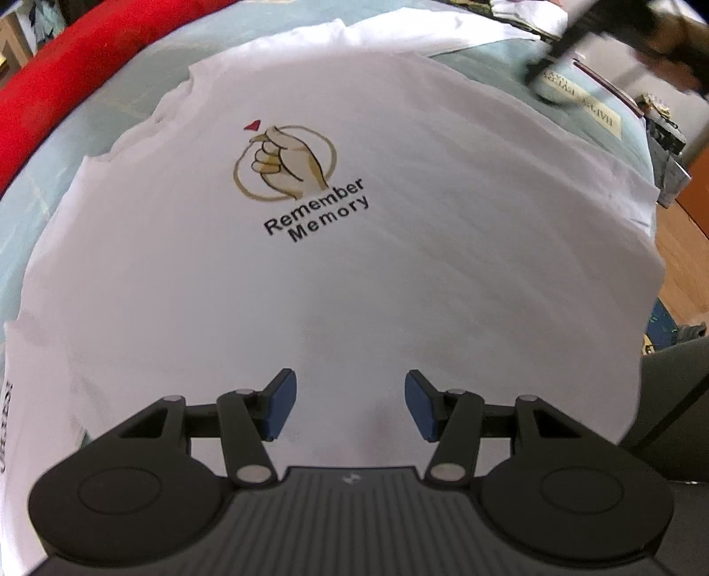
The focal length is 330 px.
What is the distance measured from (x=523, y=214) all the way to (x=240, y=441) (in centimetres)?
24.2

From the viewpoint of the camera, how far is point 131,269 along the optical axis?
0.688 feet

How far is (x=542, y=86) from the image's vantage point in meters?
0.307

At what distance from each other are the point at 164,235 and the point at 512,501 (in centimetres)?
25.6

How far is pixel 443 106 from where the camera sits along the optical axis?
269mm

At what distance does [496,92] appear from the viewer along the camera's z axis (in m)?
0.286

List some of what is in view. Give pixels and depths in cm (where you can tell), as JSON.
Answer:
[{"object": "white T-shirt", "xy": [399, 274], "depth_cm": 20.7}, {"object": "red cushion", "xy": [58, 83]}, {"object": "pale blue sheet", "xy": [75, 147]}]

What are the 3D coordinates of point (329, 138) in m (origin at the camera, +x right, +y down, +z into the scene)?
(-0.018, -0.132, 0.248)

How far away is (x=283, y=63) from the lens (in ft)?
0.981

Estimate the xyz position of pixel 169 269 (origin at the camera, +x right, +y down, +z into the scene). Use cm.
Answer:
(-12.8, -2.3, 20.9)

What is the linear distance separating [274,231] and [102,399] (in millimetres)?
170

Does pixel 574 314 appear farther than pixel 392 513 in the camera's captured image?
Yes

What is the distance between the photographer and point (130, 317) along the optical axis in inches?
7.73

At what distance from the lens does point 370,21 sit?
1.159 feet

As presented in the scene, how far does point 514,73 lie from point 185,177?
0.400 m

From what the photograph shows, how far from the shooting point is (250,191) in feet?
0.753

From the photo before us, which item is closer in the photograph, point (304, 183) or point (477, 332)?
point (477, 332)

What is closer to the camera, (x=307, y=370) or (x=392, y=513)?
(x=392, y=513)
